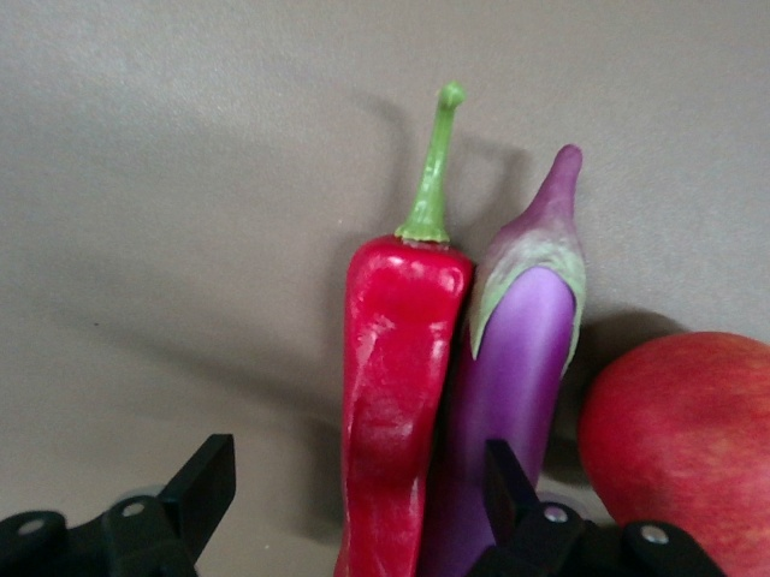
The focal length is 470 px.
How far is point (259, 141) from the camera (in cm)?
16.7
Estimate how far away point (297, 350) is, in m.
0.18
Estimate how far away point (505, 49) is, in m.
0.16
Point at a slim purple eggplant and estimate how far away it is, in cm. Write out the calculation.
Position in the image: (520, 339)
Opposite edges: (462, 353), (560, 375)
Apparent size = √((560 − 462)² + (375 − 353)²) = 100 px
Physical size ≈ 3.1 cm
Distance = focal length × physical size ÷ apparent size = 470 × 3.1 ÷ 100 = 14.6 cm
